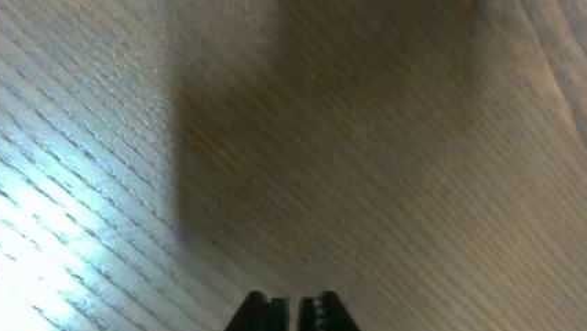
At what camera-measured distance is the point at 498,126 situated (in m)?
0.177

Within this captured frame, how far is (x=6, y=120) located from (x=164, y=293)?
7.4 centimetres

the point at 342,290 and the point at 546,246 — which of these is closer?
the point at 342,290

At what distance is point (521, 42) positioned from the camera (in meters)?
0.174

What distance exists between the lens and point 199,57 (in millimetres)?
144

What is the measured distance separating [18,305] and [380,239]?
12.6 centimetres

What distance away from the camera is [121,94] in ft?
0.460

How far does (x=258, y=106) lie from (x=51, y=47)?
6.5cm

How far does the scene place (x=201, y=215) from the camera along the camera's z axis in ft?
0.503

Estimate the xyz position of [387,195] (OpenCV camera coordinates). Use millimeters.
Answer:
(36, 11, 170)

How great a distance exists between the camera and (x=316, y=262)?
0.548ft

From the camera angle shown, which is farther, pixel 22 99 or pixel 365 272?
pixel 365 272

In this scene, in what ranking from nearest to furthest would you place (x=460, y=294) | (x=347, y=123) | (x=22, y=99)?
(x=22, y=99) < (x=347, y=123) < (x=460, y=294)

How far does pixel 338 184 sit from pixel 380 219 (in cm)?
2.3

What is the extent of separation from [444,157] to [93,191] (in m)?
0.127

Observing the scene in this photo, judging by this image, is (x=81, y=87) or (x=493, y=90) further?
(x=493, y=90)

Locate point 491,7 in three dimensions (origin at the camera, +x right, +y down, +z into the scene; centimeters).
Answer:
(7.5, -6.0, 16.8)

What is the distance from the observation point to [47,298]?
5.70 inches

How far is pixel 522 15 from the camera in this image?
0.172 meters

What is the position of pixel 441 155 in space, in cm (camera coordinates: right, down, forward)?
(5.7, -0.4, 17.3)

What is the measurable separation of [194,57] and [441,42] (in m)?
0.090

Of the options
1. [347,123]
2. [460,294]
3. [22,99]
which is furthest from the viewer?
[460,294]

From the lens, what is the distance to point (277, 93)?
153 mm
